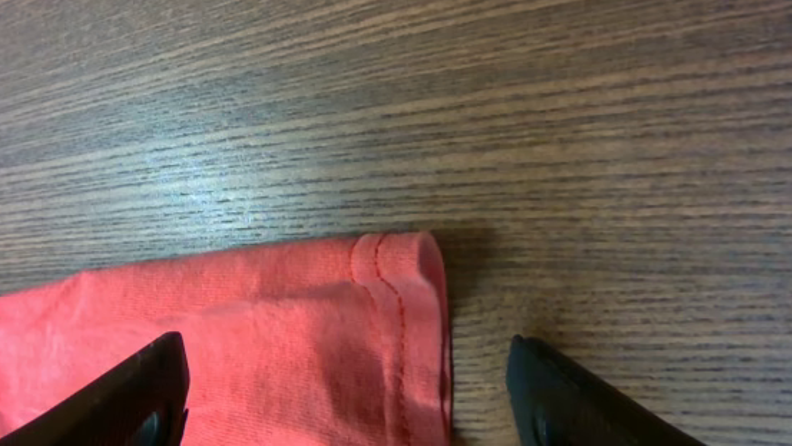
**Is the red fabric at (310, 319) left or right of the robot hand? Tell me briefly.**
Looks like left.

**how far forward must the claw go to be level with the red fabric
(in cm) Tell me briefly.**
1.9 cm ahead.

